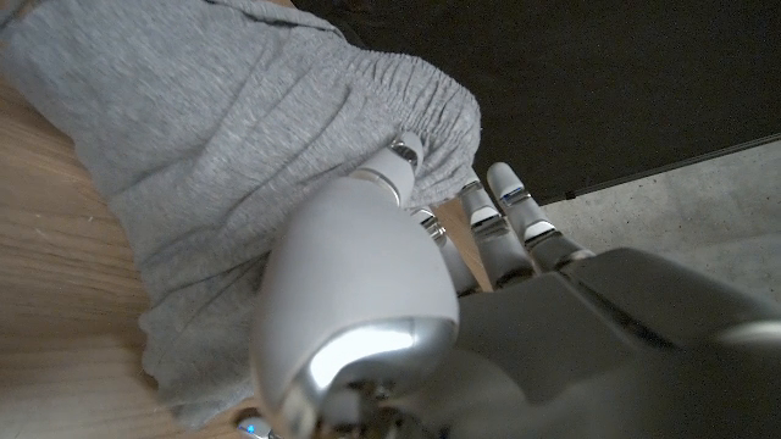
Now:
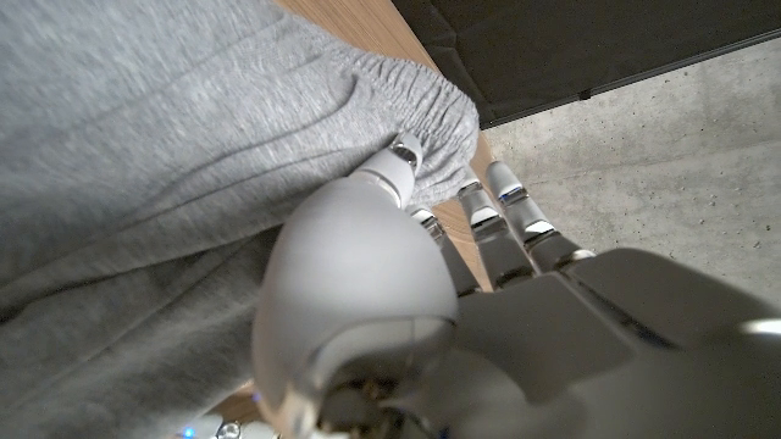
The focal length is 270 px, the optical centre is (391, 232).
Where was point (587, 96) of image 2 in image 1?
[572, 197]
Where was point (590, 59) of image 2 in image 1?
[566, 170]
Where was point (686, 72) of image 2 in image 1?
[655, 179]
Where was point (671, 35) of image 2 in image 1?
[628, 155]
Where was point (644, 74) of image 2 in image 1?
[619, 180]
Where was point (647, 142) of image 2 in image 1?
[633, 235]
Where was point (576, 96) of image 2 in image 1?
[563, 196]
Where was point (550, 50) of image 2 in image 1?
[533, 163]
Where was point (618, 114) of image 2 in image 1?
[603, 211]
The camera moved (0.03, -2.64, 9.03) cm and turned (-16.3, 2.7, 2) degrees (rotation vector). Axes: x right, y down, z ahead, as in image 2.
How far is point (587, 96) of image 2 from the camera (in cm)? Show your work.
In image 1: (572, 197)
Lens distortion: small, but non-square pixels can throw off triangulation
Depth by eye ≈ 72.5 cm
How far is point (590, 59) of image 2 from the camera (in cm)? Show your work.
In image 1: (566, 170)
Lens distortion: small, but non-square pixels can throw off triangulation
Depth by eye ≈ 58.7 cm
